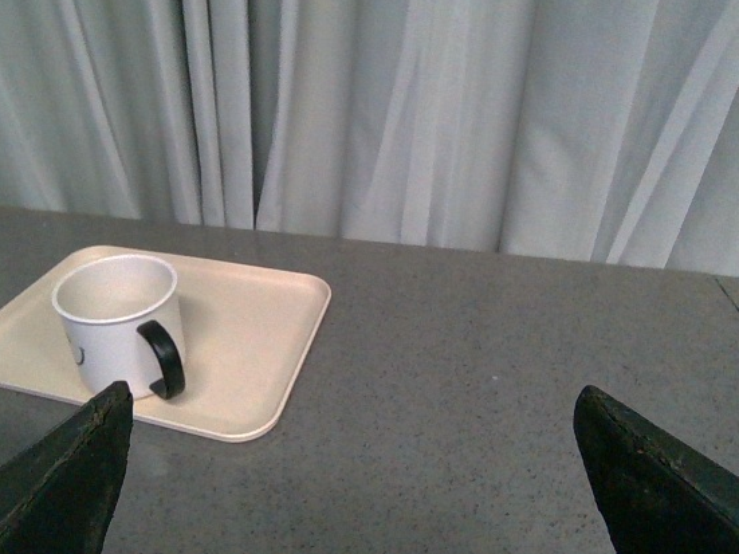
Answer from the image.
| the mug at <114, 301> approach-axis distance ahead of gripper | 317mm |
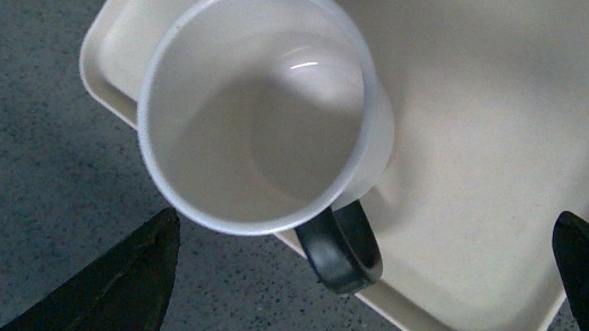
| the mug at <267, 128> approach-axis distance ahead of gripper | 136mm |
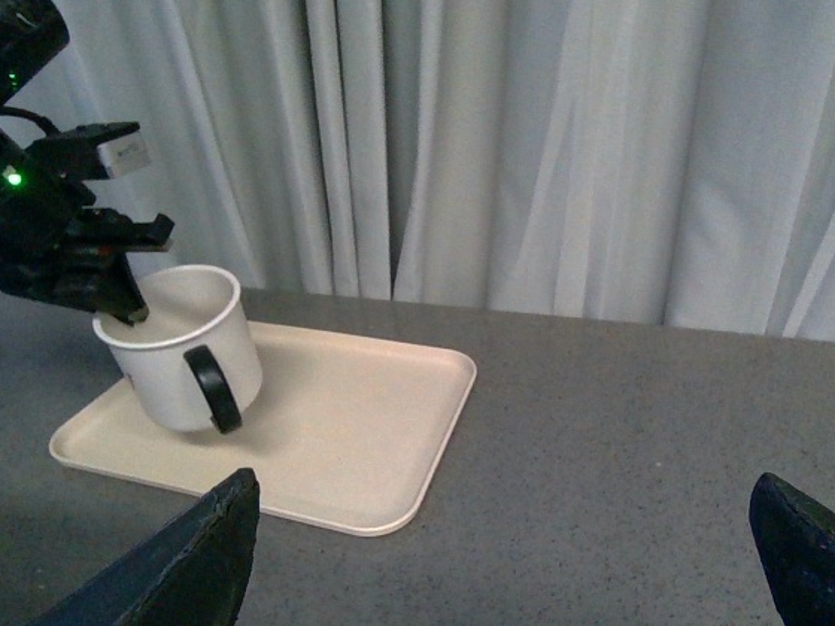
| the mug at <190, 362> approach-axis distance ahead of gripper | 258mm |
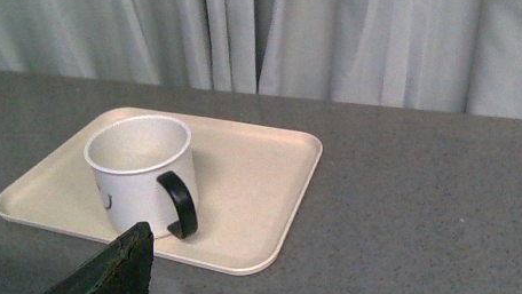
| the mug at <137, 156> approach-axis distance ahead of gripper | 316mm |
